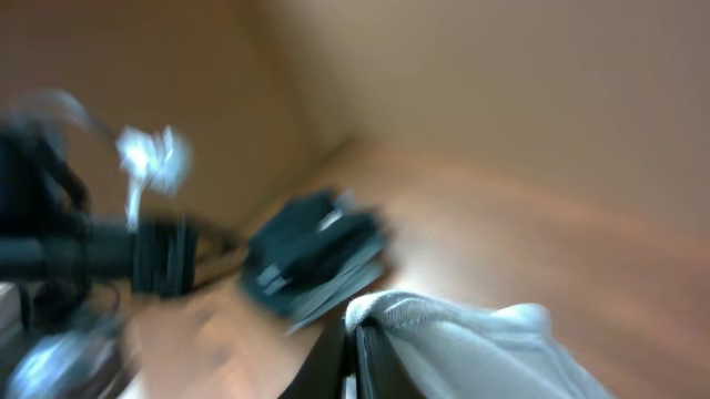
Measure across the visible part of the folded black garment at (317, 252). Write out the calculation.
Actual span ~ 24.8 cm
Edges: (260, 302), (367, 210)
Apparent span = sqrt((367 - 260)**2 + (302 - 210)**2) = 141 px
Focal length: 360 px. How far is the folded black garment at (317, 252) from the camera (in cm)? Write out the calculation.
Distance = focal length * actual span / apparent span = 360 * 24.8 / 141 = 63.3 cm
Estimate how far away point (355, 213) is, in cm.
65.0
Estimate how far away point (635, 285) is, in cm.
48.9
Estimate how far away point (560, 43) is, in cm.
46.6
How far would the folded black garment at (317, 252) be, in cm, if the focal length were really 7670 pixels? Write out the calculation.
Distance = focal length * actual span / apparent span = 7670 * 24.8 / 141 = 1349.0 cm
